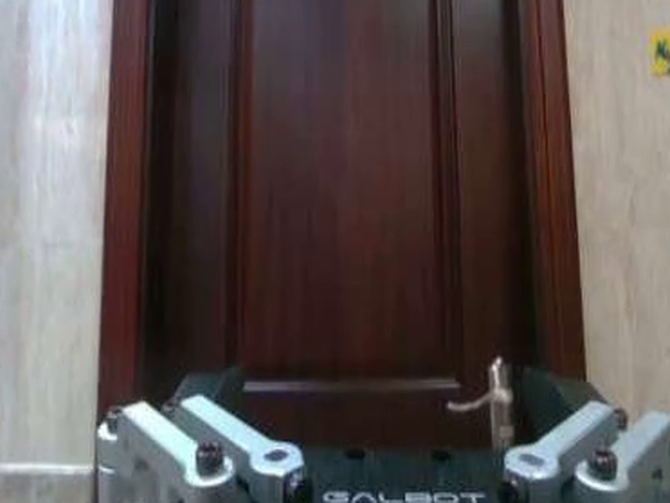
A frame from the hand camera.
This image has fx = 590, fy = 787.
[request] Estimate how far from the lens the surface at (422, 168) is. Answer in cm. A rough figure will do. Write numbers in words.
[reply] One hundred eleven centimetres.
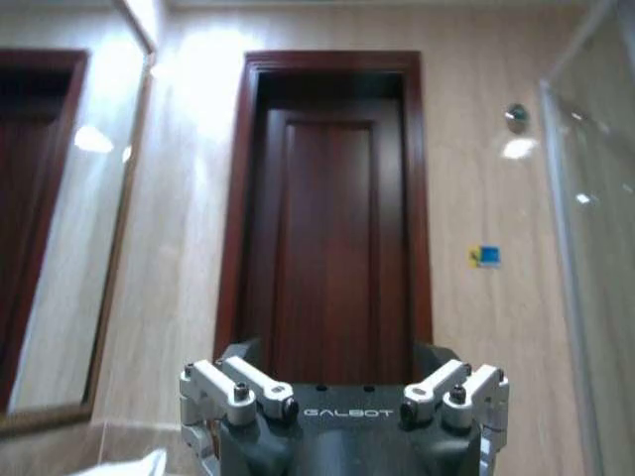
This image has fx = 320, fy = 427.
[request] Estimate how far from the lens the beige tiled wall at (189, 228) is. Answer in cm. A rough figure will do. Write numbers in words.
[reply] One hundred thirty-two centimetres.
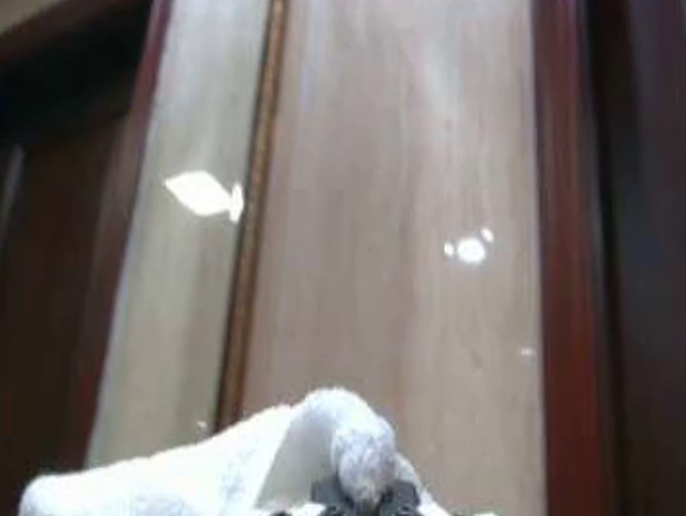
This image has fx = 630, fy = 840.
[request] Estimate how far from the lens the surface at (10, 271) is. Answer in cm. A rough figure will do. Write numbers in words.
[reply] One hundred forty centimetres.
